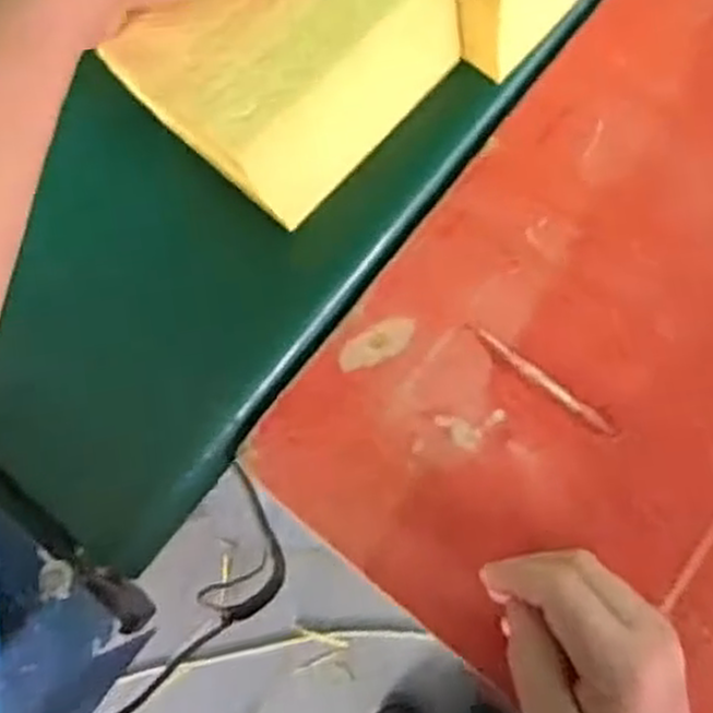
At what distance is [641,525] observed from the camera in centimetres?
45.4

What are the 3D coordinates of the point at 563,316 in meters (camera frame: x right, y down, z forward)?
(0.121, -0.026, 0.477)

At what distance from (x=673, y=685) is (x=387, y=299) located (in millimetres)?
240

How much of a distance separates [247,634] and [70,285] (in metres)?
0.905

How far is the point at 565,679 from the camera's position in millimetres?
390

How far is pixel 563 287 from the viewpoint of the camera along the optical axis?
0.480m

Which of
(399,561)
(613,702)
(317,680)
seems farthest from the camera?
(317,680)

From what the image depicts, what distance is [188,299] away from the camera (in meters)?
0.526

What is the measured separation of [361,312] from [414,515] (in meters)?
0.118

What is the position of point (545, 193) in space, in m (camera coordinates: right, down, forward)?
(0.116, -0.101, 0.490)

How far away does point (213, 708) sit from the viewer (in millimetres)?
1256

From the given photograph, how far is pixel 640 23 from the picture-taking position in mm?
512

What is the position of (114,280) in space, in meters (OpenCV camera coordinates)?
(-0.145, -0.049, 0.500)

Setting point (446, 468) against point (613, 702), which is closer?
point (613, 702)

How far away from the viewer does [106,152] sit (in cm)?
48.5

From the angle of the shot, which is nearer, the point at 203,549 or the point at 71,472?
the point at 71,472

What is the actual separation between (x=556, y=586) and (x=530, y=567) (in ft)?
0.055

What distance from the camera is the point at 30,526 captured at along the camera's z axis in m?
0.460

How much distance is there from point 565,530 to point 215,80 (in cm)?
29.9

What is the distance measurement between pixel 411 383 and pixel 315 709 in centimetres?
91.6

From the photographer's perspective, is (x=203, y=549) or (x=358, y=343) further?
(x=203, y=549)

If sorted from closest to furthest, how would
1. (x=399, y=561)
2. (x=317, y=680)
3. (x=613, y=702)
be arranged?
(x=613, y=702)
(x=399, y=561)
(x=317, y=680)

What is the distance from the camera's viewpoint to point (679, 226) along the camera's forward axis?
1.591 feet
